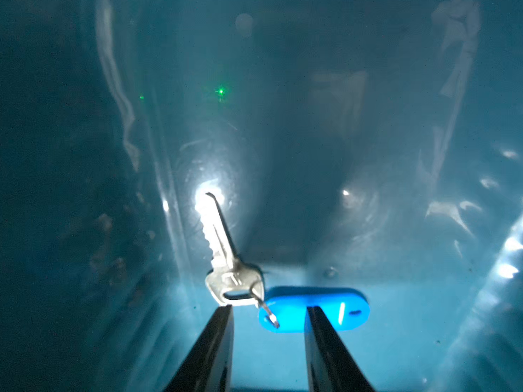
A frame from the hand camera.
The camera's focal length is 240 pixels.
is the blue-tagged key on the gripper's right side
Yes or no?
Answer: Yes
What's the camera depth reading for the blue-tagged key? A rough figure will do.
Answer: 10 centimetres or so.
